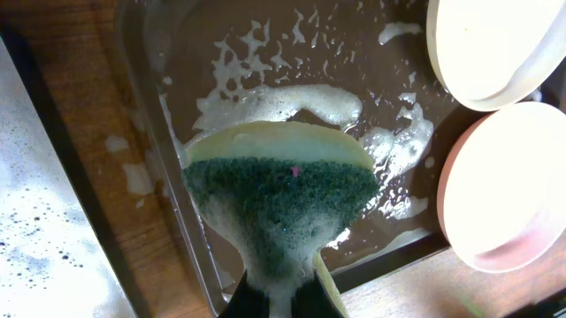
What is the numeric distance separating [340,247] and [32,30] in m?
0.284

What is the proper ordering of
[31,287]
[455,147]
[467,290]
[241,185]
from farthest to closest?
1. [467,290]
2. [455,147]
3. [31,287]
4. [241,185]

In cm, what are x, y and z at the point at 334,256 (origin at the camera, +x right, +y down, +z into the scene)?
(5.0, 9.7, 28.5)

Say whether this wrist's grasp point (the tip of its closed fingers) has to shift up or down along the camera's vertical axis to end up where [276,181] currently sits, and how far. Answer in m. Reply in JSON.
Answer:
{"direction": "up", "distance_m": 0.028}

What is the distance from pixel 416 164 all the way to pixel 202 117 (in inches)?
8.25

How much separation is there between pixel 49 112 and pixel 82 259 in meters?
0.106

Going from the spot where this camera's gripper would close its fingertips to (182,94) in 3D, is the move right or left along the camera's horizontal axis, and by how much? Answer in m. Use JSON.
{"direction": "left", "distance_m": 0.069}

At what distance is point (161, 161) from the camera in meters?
0.205

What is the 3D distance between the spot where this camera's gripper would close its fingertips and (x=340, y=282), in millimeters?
224

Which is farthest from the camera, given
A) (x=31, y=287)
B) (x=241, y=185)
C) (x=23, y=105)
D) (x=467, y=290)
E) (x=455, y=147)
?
(x=467, y=290)

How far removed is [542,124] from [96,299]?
455 millimetres

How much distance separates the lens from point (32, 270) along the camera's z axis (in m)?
0.198

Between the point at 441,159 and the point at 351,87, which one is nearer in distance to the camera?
the point at 351,87

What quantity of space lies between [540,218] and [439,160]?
0.185m

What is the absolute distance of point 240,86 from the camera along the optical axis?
8.18 inches

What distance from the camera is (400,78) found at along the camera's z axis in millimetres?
250

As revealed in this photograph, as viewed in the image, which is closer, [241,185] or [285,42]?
[241,185]

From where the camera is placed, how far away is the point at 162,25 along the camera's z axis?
18.2 centimetres

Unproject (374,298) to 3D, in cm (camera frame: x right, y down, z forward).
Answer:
(10.4, 16.1, 33.0)

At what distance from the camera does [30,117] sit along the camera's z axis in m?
0.173

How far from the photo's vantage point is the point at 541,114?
0.970 ft

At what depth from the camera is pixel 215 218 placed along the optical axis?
3.20 inches

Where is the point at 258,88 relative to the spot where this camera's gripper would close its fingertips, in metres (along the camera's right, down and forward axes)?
(-0.018, -0.086, 0.118)

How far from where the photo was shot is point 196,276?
23.9 cm

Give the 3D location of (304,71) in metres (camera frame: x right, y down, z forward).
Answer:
(0.016, -0.067, 0.221)

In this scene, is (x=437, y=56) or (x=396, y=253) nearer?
(x=437, y=56)

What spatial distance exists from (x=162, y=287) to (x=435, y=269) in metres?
0.312
